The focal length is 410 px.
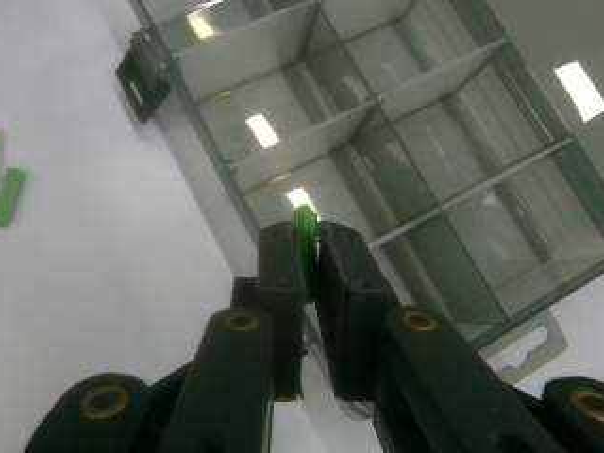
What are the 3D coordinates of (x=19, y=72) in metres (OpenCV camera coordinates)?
(-0.130, -0.071, 0.178)

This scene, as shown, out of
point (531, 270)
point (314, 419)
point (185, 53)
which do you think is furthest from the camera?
point (531, 270)

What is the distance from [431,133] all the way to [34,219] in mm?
186

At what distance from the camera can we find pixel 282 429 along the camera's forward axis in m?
0.168

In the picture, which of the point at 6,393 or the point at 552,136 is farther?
the point at 552,136

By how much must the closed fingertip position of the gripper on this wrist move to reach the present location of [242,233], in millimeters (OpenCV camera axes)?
(-26, -4, 68)

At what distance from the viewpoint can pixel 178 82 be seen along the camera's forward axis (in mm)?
148

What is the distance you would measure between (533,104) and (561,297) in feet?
0.258

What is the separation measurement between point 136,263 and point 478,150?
169 mm

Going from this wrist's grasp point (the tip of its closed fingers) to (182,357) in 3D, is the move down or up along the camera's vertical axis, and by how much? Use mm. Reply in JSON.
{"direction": "down", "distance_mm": 48}

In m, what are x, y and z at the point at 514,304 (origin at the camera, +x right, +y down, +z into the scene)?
(0.082, 0.031, 0.167)

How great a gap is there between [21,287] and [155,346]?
61 mm

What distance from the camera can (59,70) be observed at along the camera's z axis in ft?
0.593

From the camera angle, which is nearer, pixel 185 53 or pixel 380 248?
pixel 185 53

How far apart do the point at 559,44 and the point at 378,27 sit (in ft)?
0.320

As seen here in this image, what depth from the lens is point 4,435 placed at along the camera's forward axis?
5.90 inches

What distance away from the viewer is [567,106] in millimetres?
219

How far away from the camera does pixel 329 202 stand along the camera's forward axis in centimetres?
19.0

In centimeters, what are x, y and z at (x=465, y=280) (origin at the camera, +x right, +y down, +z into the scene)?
(6.2, 2.1, 16.2)

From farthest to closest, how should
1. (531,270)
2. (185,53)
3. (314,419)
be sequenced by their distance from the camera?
(531,270) → (314,419) → (185,53)

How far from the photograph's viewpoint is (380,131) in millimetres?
165

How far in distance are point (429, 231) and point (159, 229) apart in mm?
113

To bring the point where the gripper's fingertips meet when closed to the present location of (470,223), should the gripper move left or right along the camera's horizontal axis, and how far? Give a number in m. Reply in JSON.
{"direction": "right", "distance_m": 0.080}

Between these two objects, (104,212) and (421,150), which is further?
(421,150)

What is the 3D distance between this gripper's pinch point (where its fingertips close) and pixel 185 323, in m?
0.082

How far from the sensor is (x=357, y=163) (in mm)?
194

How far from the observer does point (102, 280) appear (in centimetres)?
16.7
